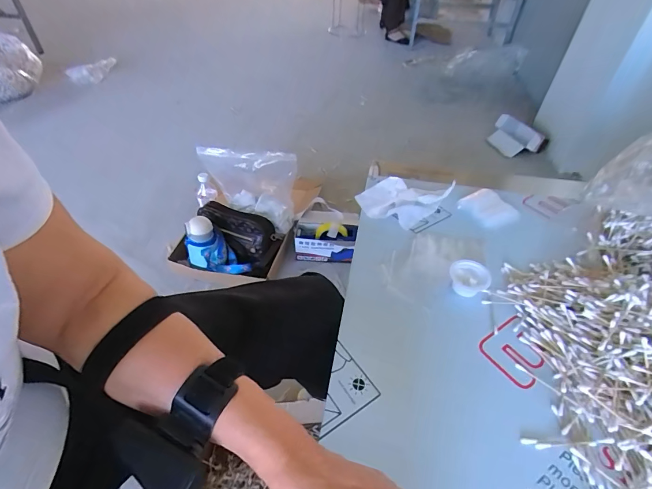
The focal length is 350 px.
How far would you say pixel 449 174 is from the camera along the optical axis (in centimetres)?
69.6

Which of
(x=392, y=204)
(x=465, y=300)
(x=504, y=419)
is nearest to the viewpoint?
(x=504, y=419)

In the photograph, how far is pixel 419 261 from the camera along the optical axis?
20.83 inches

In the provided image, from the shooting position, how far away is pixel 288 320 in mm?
452

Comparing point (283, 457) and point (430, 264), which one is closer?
point (283, 457)

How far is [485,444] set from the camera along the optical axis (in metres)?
0.363

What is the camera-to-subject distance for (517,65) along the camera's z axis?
2396 millimetres

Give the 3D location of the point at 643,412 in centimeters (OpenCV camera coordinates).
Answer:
(32.7, 17.3, 36.1)

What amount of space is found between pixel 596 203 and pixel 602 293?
16.3 cm

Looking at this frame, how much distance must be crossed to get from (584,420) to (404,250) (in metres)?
0.291

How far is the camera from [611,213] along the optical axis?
1.705ft

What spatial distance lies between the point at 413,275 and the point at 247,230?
65.0cm

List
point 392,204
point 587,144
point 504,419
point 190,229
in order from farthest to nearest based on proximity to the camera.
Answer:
point 587,144
point 190,229
point 392,204
point 504,419

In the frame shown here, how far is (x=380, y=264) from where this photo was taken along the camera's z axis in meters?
0.536

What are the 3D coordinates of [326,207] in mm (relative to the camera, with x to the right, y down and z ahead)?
(1, -135, 1270)

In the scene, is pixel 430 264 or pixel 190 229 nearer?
pixel 430 264

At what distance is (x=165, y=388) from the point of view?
256mm

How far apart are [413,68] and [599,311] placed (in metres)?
2.579

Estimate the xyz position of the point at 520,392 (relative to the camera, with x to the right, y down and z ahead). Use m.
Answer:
(0.221, 0.169, 0.399)

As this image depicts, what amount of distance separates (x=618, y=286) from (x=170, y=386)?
49.7cm

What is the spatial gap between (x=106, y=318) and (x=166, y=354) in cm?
5.2

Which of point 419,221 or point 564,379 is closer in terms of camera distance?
point 564,379

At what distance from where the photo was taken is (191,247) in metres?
0.989
